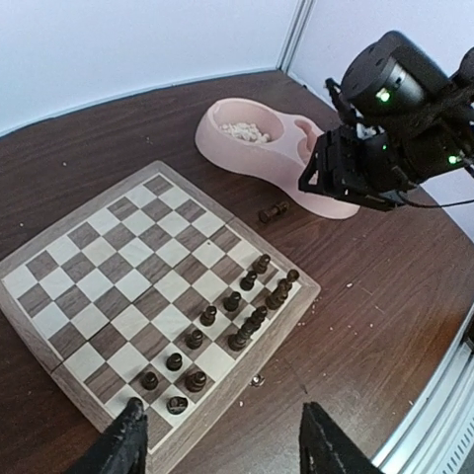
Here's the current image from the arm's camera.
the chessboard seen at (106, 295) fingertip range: 26.9 cm
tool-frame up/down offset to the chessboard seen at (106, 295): down: 9.7 cm
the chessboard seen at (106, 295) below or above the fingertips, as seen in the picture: above
